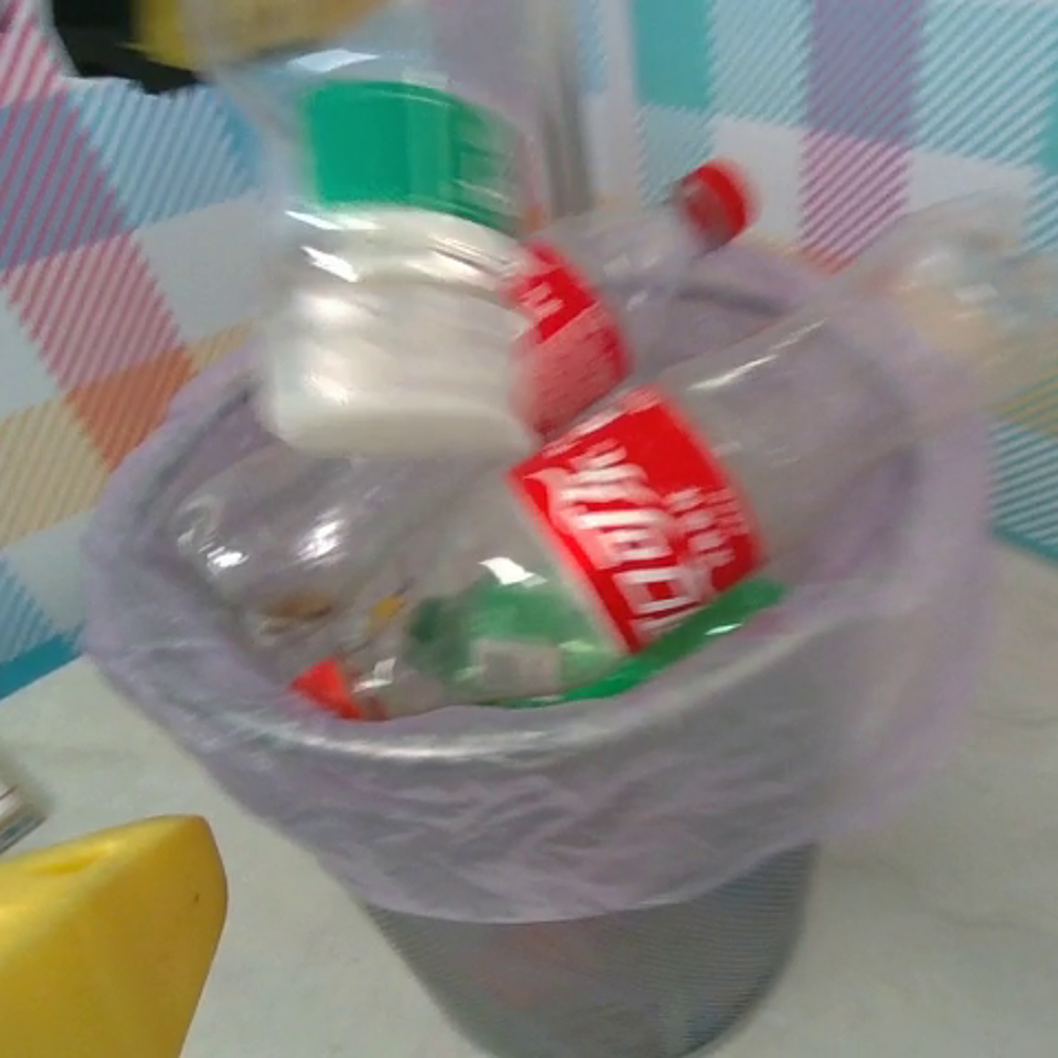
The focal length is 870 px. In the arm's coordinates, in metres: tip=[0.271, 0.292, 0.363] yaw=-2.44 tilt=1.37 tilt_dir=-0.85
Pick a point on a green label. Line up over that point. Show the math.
Green label: at (391, 142)
Spot straight below the gripper: below the image
Error right in the image: about -0.032 m
Error up in the image: about 0.077 m
Image right, in the arm's axes = (cos(yaw), sin(yaw)) = (cos(-2.44), sin(-2.44)) = (-0.764, -0.645)
Image up, in the arm's axes = (-sin(yaw), cos(yaw)) = (0.645, -0.764)
Move = error right * image right + error up * image up = -0.032 * (-0.764, -0.645) + 0.077 * (0.645, -0.764) = (0.074, -0.038) m
New position = tip + move = (0.271, 0.292) + (0.074, -0.038) = (0.345, 0.254) m
Length of the move = sqrt(0.074^2 + (-0.038)^2) = 0.083 m
Lined up before moving (within 0.02 m)? 0.083 >= 0.02, so no
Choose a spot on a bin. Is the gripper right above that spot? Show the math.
Bin: at (583, 869)
Spot straight below the gripper: below the image
Error right in the image: about -0.023 m
Error up in the image: about 0.067 m
Image right, in the arm's axes = (cos(yaw), sin(yaw)) = (cos(-2.44), sin(-2.44)) = (-0.764, -0.645)
Image up, in the arm's axes = (-sin(yaw), cos(yaw)) = (0.645, -0.764)
Move = error right * image right + error up * image up = -0.023 * (-0.764, -0.645) + 0.067 * (0.645, -0.764) = (0.061, -0.036) m
New position = tip + move = (0.271, 0.292) + (0.061, -0.036) = (0.332, 0.256) m
Length of the move = sqrt(0.061^2 + (-0.036)^2) = 0.071 m
Lined up (within 0.02 m)? 0.071 >= 0.02, so no
